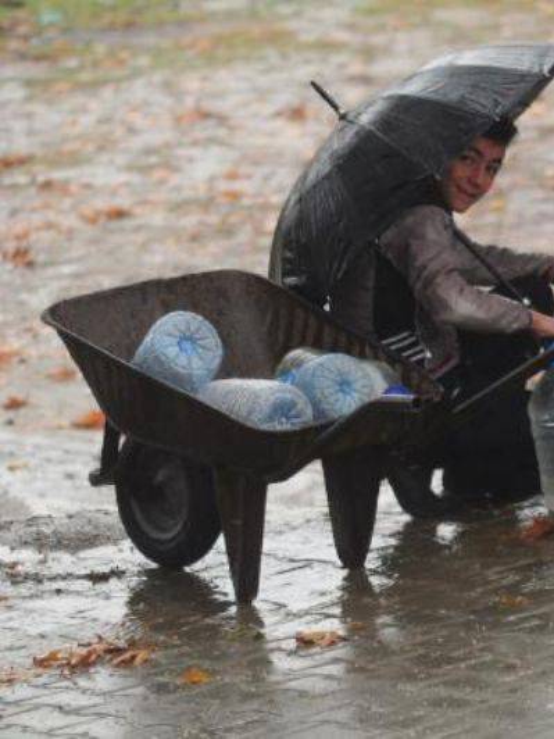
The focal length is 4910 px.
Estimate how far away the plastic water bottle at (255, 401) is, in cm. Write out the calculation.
Edge pixels: (198, 398), (310, 402)
True size ≈ 33.0 cm
Size in the image = √((310 − 198)² + (402 − 398)²) = 112 px
Distance from the camera = focal length × true size ÷ size in the image = 4910 × 33.0 ÷ 112 = 1446.7 cm
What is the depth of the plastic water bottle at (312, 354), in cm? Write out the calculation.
Edge pixels: (278, 363), (397, 374)
True size ≈ 37.3 cm
Size in the image = √((397 − 278)² + (374 − 363)²) = 120 px
Distance from the camera = focal length × true size ÷ size in the image = 4910 × 37.3 ÷ 120 = 1526.2 cm
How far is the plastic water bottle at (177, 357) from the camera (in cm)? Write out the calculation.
Edge pixels: (146, 332), (221, 366)
True size ≈ 24.8 cm
Size in the image = √((221 − 146)² + (366 − 332)²) = 82 px
Distance from the camera = focal length × true size ÷ size in the image = 4910 × 24.8 ÷ 82 = 1485.0 cm
